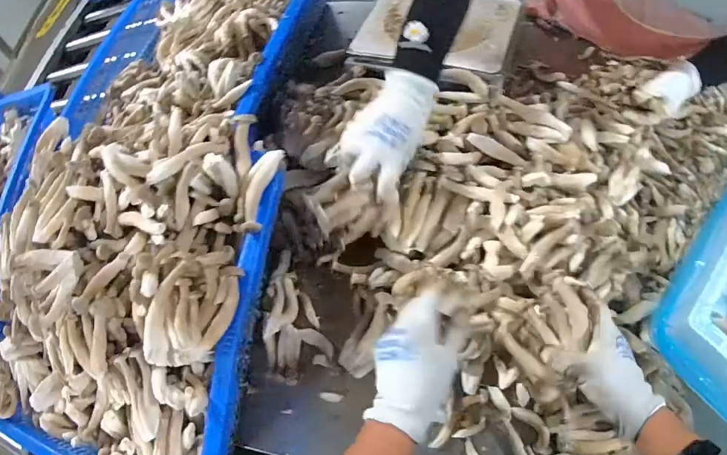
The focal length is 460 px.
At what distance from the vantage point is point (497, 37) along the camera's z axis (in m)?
0.684

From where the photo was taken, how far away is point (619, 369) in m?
0.371

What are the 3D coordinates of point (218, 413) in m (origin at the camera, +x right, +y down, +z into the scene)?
(-0.169, 0.195, 0.458)

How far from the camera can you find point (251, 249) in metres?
0.534

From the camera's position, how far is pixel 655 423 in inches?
12.77

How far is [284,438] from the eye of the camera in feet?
2.036

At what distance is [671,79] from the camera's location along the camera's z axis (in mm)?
530

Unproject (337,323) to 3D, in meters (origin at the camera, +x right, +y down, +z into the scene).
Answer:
(-0.042, 0.145, 0.688)

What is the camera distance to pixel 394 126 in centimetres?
54.1

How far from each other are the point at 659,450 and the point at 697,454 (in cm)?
3.8

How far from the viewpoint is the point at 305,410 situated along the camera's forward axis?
626 millimetres

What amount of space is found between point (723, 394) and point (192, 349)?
0.679m

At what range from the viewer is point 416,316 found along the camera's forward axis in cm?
42.8

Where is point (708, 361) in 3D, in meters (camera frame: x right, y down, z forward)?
(0.431, 0.159, 0.436)

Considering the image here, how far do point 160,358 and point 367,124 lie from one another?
0.365 metres
